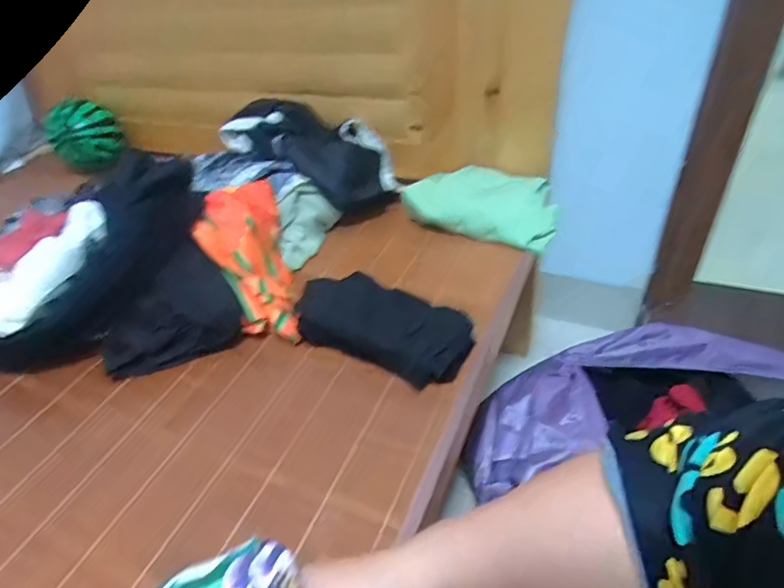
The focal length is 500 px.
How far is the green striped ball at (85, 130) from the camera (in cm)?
105.1
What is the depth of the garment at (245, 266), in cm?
65.2
